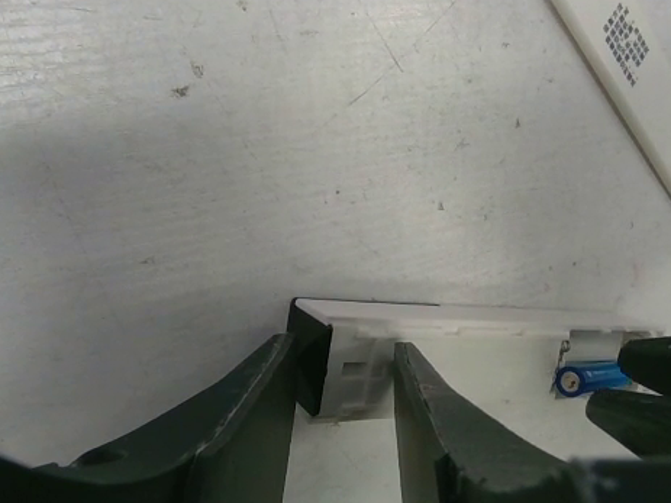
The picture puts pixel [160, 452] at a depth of 2.9 inches.
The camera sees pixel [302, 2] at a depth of 5.8 inches.
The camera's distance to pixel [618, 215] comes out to 8.7 inches.
